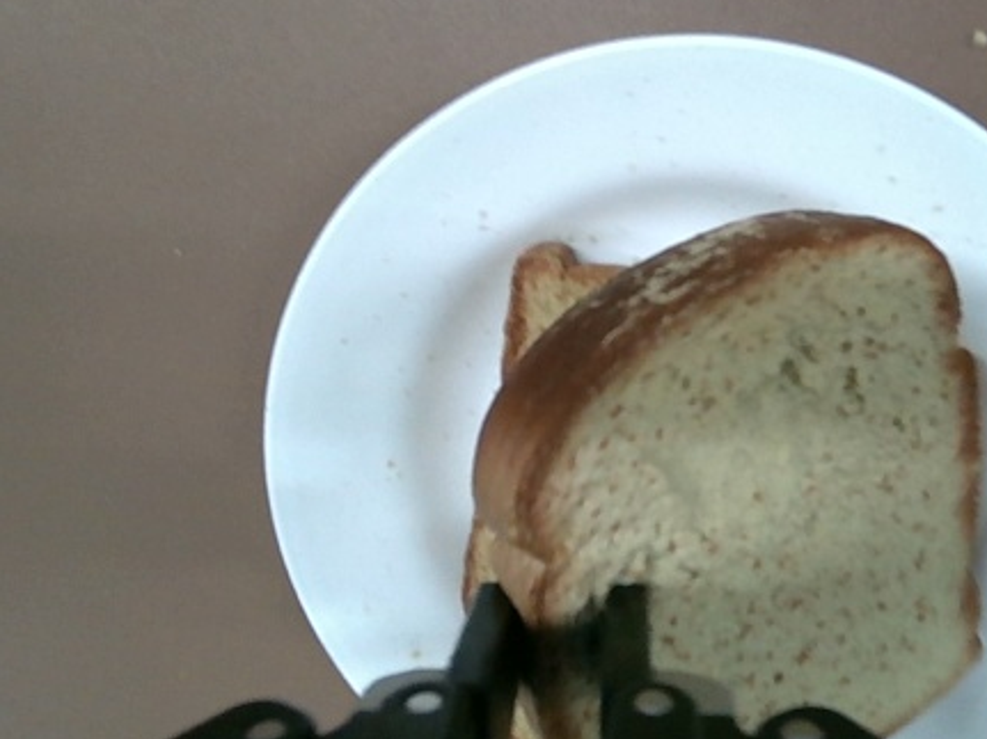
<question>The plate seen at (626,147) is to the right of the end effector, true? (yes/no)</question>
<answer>Yes</answer>
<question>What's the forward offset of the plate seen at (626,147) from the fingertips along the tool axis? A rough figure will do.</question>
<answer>0.06 meters ahead.</answer>
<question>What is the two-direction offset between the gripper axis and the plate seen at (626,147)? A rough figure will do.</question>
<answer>It's 0.01 meters to the right and 0.09 meters up.</answer>
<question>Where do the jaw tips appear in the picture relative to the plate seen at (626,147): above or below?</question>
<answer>The jaw tips appear below the plate seen at (626,147) in the picture.</answer>
